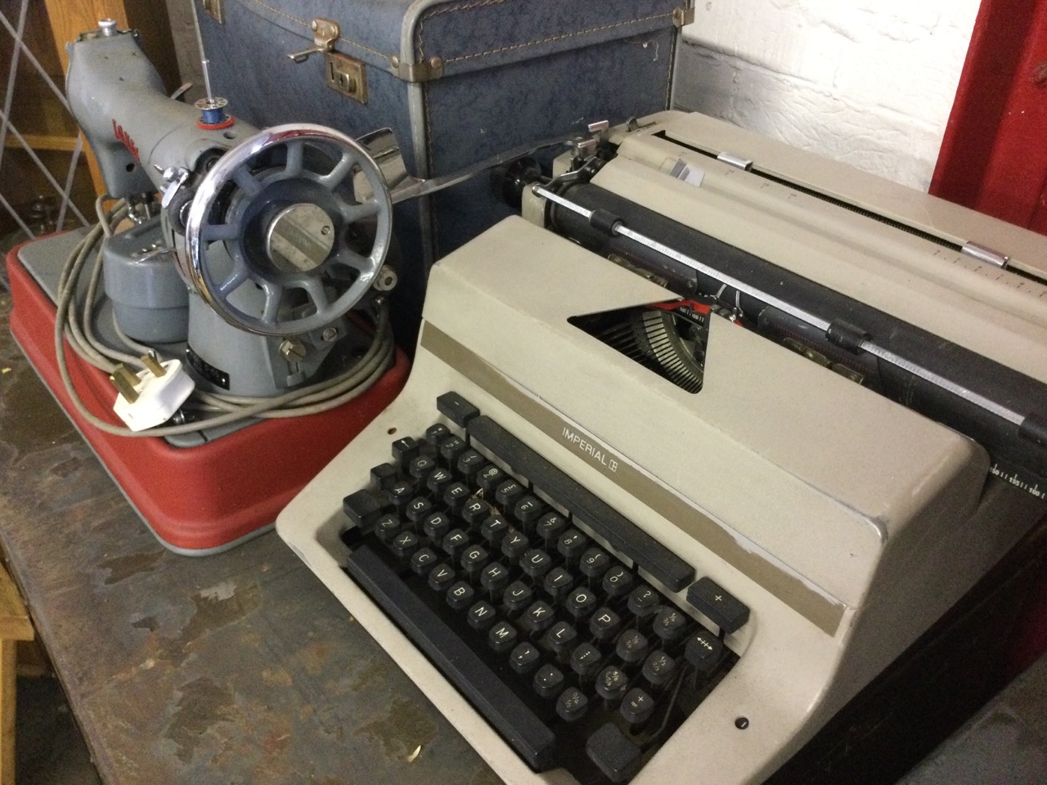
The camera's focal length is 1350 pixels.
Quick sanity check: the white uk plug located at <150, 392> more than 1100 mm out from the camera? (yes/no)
No.
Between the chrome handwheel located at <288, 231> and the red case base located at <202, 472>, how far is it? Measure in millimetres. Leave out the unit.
178
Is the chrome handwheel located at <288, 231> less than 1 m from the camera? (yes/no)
Yes.
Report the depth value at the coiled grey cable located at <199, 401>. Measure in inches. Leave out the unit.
34.8
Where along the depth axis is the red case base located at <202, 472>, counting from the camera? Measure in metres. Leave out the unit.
0.863
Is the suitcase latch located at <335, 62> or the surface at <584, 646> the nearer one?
surface at <584, 646>
